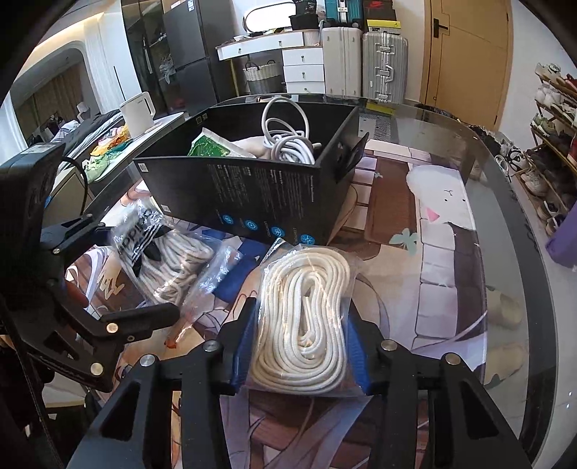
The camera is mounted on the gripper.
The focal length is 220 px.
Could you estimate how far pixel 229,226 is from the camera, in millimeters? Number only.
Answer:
169
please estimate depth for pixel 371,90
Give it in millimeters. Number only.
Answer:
1340
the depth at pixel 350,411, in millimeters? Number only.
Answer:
94
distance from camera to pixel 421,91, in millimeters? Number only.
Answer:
1494
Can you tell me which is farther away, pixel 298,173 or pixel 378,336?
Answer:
pixel 298,173
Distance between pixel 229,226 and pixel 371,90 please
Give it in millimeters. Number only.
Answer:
1815
